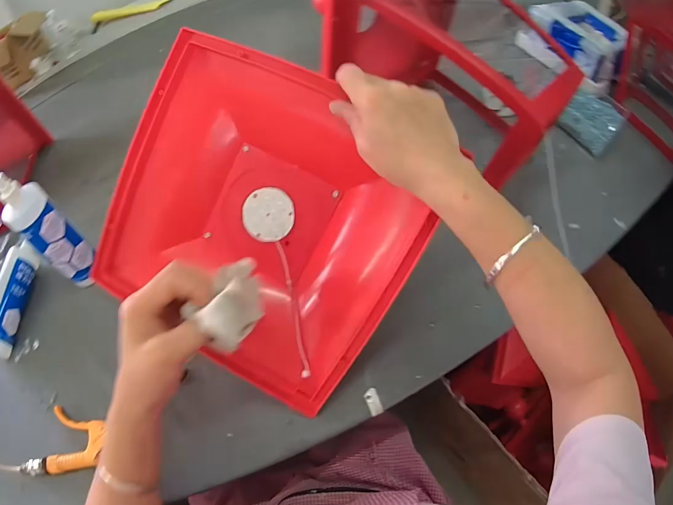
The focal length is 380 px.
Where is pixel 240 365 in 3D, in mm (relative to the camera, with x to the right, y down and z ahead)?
(-95, 114, 360)

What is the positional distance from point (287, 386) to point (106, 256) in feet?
0.81

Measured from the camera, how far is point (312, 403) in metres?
0.36

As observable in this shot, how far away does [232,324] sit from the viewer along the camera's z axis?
0.26 m

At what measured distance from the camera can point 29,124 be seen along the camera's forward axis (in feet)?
2.01

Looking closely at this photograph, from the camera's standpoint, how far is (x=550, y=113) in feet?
1.12

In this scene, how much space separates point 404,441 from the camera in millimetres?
501

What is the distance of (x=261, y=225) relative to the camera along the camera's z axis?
1.295 ft

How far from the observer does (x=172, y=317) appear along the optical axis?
10.78 inches

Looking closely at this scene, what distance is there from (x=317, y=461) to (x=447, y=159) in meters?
0.49

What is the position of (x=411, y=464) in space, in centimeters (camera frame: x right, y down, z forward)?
(11.8, 29.2, 46.7)

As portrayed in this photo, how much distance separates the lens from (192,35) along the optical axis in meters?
0.31

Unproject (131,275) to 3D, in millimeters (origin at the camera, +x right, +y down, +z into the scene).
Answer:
(-239, 25, 396)

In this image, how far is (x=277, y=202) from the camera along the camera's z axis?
0.39 metres
